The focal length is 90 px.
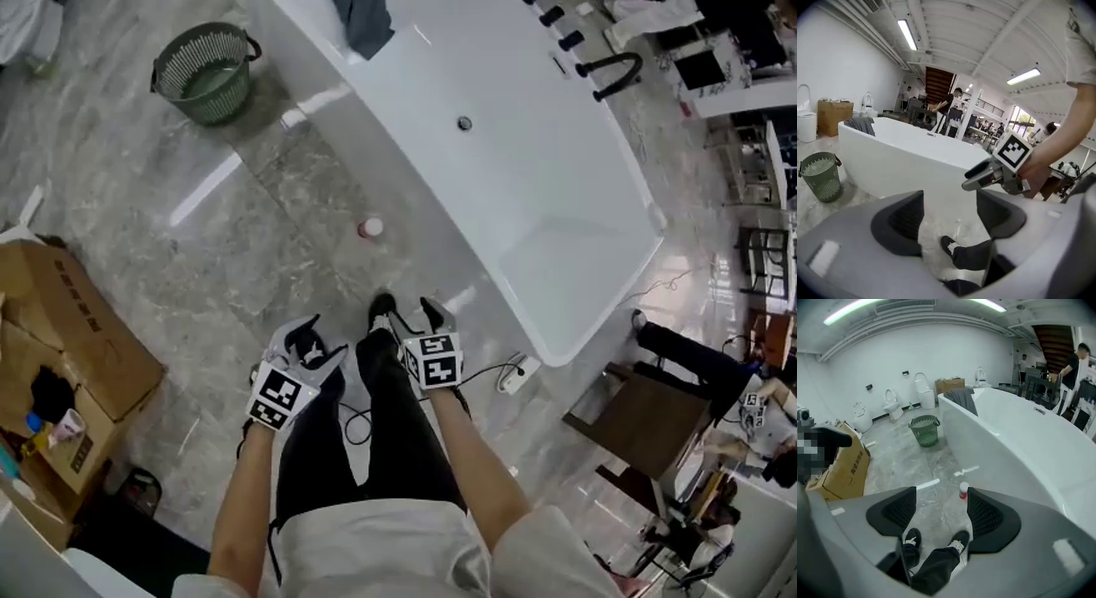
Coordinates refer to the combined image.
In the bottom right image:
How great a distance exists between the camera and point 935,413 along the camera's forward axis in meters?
1.913

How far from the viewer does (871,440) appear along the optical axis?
1.483 meters

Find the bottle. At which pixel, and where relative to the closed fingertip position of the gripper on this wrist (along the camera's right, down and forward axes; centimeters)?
[963, 490], offset (11.1, 20.2, 39.4)

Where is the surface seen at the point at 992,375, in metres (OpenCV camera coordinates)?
(1.810, -2.817, 2.598)

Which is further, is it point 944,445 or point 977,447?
point 944,445

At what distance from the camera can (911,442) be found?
4.071 feet

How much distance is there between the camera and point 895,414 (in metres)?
1.946

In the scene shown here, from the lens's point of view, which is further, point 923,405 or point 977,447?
point 923,405

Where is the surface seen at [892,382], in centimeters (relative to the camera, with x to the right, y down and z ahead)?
(-151.4, -182.7, 185.2)

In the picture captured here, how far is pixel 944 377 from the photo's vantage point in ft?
7.367

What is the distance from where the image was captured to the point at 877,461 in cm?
102.5

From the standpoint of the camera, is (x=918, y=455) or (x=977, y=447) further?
(x=918, y=455)

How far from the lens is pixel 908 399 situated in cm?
232.7

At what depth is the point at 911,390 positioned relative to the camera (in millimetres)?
2193

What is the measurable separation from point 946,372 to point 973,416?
110.27 inches

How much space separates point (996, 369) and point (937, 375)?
2444mm

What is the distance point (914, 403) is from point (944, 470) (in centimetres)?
249.3

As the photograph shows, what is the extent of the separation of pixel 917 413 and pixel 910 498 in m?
2.334
